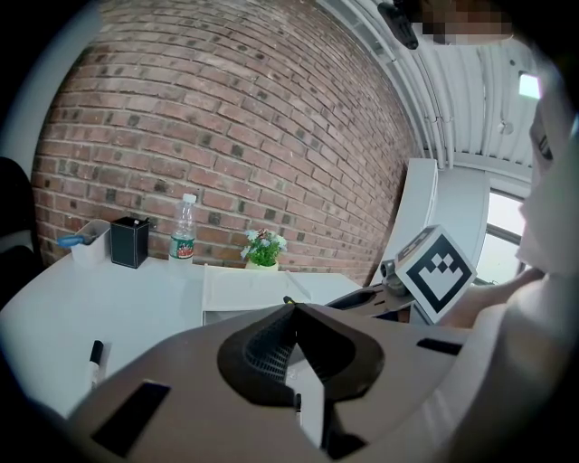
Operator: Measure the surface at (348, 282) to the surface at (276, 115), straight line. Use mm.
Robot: around 862 mm
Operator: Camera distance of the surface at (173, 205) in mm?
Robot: around 338 mm
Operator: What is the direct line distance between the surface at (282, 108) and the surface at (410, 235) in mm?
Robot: around 1261 mm
